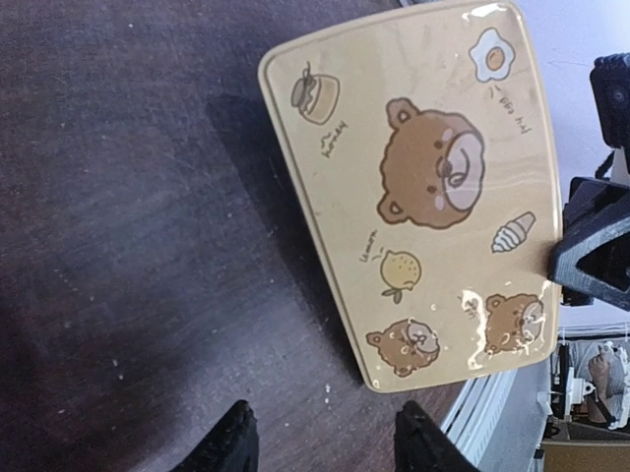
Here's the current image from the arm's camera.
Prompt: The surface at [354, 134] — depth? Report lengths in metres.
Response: 0.13

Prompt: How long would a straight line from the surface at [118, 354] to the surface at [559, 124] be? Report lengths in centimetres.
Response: 79

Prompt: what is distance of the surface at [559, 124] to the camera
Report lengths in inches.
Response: 22

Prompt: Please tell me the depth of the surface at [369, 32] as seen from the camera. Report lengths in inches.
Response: 4

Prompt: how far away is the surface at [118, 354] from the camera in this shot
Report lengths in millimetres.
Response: 101

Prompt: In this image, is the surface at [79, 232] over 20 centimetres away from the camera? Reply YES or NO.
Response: NO.

